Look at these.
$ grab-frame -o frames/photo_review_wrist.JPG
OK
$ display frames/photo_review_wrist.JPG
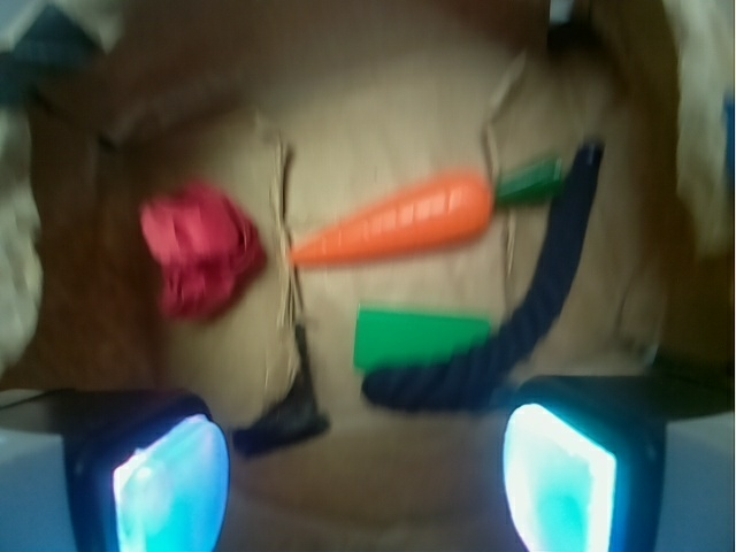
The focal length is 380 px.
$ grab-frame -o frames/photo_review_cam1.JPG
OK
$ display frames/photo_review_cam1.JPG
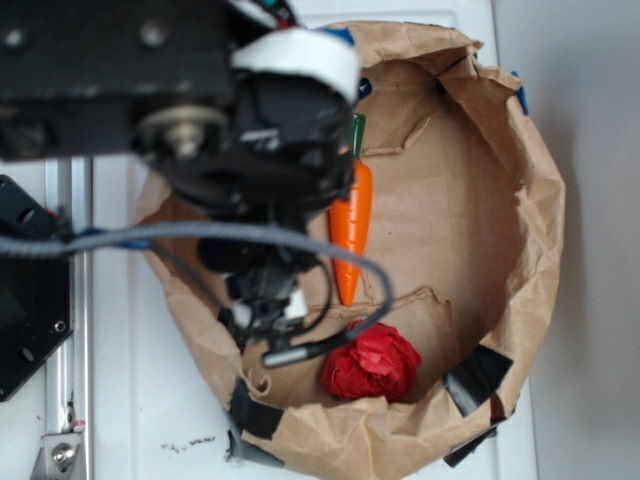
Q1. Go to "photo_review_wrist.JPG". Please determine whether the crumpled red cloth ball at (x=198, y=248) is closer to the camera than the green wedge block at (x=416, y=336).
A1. Yes.

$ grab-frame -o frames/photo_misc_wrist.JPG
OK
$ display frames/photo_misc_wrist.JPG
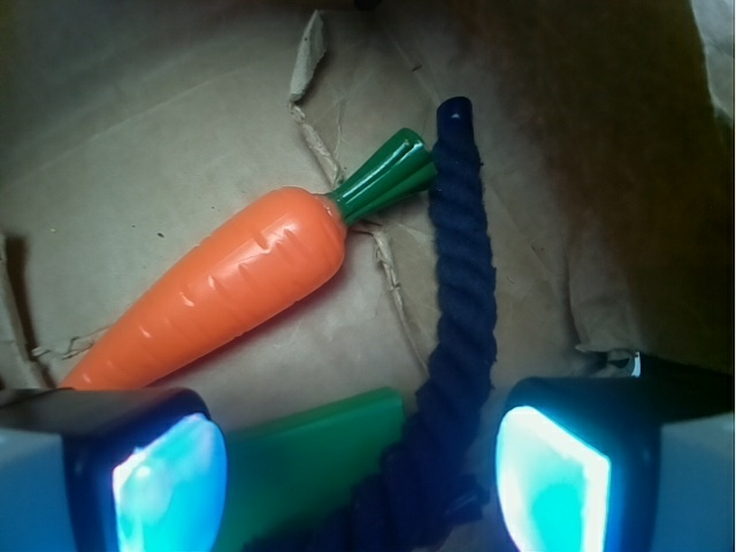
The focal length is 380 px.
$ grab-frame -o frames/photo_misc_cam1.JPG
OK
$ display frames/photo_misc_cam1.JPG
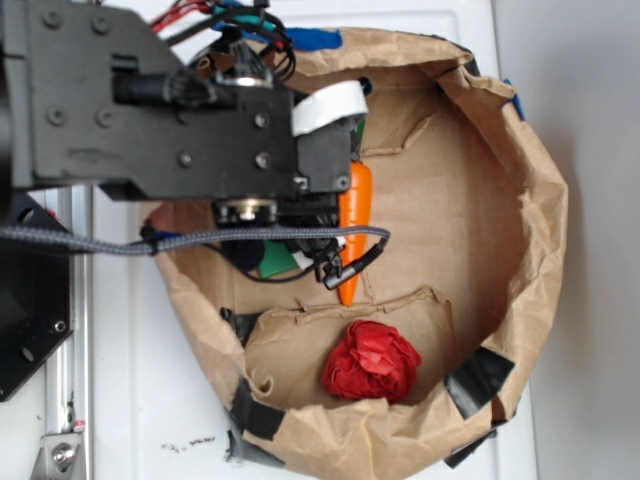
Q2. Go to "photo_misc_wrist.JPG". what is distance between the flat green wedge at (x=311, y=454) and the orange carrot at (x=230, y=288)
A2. It comes to 2.0 in.

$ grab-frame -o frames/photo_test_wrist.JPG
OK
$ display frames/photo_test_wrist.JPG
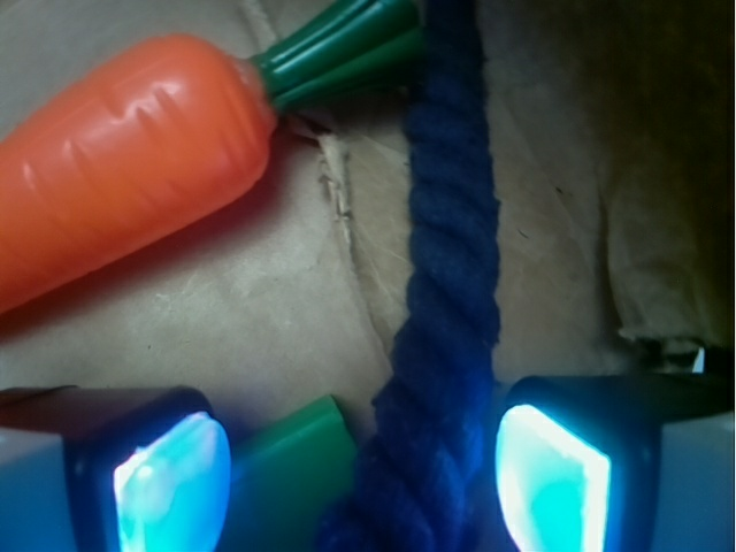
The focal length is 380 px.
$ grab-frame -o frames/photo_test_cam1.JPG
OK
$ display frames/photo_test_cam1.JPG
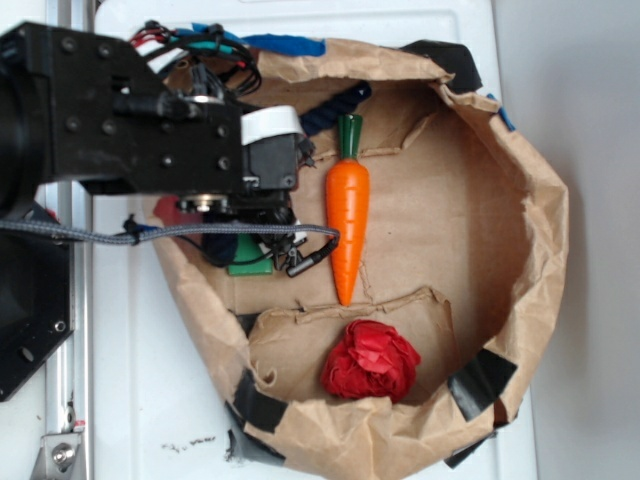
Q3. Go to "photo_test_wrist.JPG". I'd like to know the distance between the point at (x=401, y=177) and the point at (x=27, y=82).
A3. About 3.5 in, straight-line.

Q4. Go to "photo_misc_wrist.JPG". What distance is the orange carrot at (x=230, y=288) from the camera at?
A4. It's roughly 3.9 in from the lens.

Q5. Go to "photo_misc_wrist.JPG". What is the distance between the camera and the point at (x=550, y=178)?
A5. Estimated at 5.1 in.

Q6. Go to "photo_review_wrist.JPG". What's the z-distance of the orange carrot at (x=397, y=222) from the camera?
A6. Around 6.8 in.

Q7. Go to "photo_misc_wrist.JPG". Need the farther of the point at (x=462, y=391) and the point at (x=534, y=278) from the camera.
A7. The point at (x=534, y=278) is further away.

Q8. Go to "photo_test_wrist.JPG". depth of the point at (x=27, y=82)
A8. The point at (x=27, y=82) sits about 3.1 in away.

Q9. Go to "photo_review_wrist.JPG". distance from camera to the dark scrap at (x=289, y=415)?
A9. I'd estimate 7.5 in.

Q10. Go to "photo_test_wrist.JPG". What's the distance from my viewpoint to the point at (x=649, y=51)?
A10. I'd say 2.9 in.

